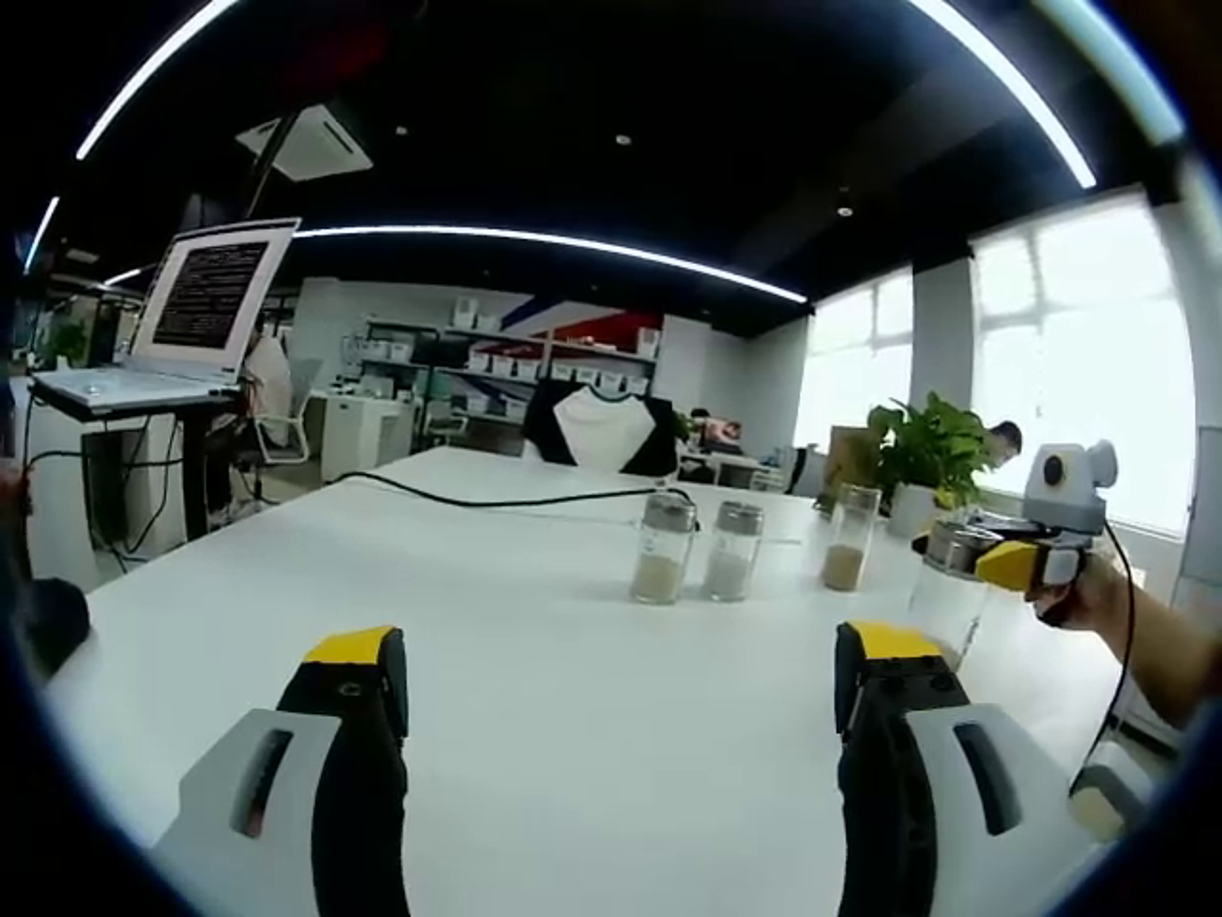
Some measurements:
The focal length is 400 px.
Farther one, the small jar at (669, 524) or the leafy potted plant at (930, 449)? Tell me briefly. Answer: That would be the leafy potted plant.
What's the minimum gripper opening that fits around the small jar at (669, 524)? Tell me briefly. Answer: It measures about 1.7 inches.
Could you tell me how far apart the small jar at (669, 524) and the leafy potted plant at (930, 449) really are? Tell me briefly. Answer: It comes to 32.3 inches.
